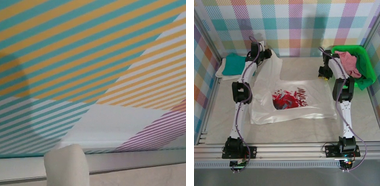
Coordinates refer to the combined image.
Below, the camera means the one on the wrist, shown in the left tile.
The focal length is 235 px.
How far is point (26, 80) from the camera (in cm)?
13.0
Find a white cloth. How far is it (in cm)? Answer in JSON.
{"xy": [66, 172], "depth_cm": 10.2}
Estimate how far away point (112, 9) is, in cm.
10.2
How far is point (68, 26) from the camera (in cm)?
10.5
